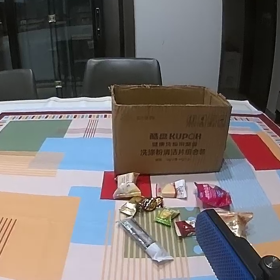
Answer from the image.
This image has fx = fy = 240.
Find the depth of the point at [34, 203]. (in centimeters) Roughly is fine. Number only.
40
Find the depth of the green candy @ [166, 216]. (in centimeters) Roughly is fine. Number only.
38
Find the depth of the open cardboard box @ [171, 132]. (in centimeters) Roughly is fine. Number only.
46
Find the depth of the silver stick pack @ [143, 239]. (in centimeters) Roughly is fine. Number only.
34
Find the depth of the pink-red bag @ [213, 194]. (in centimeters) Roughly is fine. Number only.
41
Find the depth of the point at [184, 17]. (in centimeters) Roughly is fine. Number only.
142
